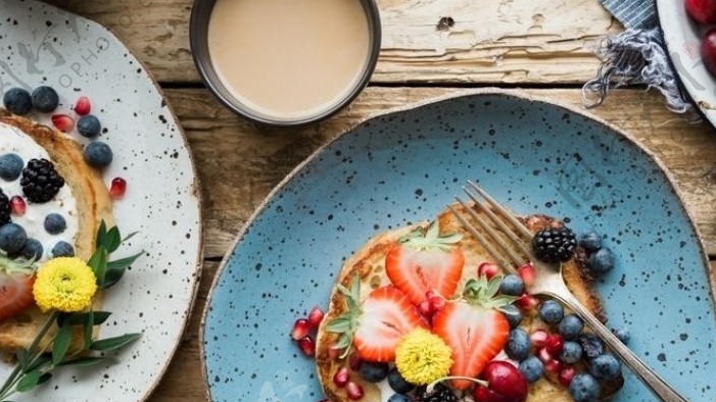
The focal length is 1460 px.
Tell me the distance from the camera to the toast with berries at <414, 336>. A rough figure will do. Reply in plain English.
The toast with berries at <414, 336> sits 76 centimeters from the camera.
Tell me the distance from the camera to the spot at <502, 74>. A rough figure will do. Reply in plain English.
The spot at <502, 74> sits 79 centimeters from the camera.
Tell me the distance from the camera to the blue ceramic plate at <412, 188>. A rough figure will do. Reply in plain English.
The blue ceramic plate at <412, 188> sits 79 centimeters from the camera.
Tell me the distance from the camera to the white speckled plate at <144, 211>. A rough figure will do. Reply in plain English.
The white speckled plate at <144, 211> sits 78 centimeters from the camera.
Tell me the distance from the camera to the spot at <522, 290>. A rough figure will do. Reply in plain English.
The spot at <522, 290> sits 77 centimeters from the camera.
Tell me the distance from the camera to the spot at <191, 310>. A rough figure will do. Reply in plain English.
The spot at <191, 310> sits 77 centimeters from the camera.
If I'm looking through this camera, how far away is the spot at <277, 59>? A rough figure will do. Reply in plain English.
From the lens, the spot at <277, 59> is about 76 centimeters away.
